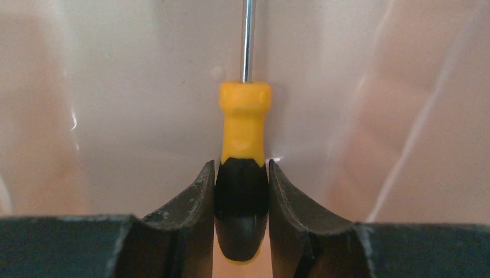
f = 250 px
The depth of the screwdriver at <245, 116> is 12.7 cm.
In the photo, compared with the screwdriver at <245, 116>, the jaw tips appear lower.
